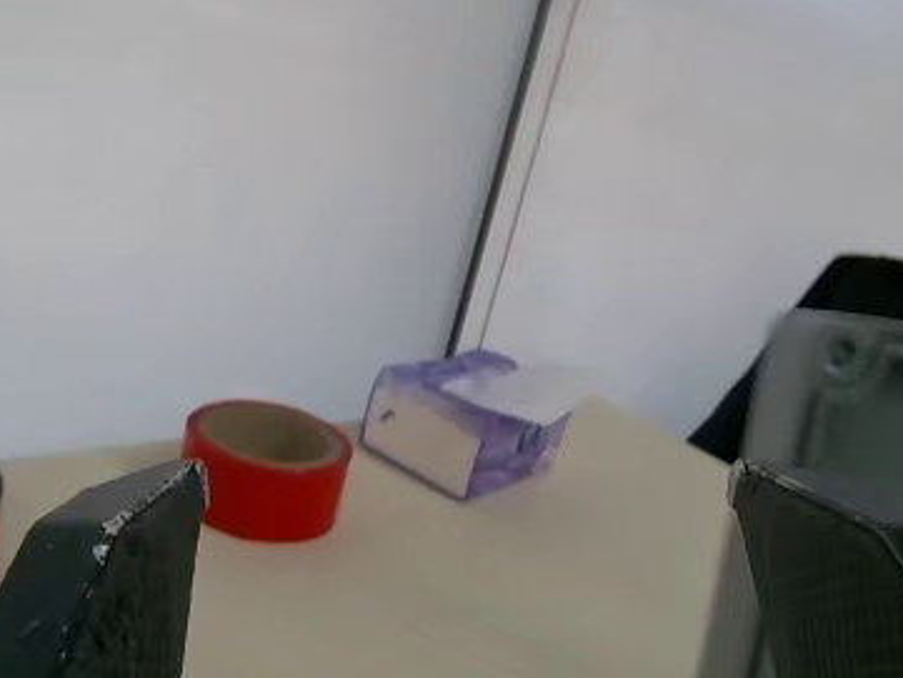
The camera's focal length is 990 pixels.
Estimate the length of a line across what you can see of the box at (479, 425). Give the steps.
Real size ≈ 14.4 cm
Edge pixels: (370, 400), (560, 444)
Apparent size = √((560 - 370)² + (444 - 400)²) = 195 px
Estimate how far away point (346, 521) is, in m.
0.59
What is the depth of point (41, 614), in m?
0.07
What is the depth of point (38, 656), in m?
0.06
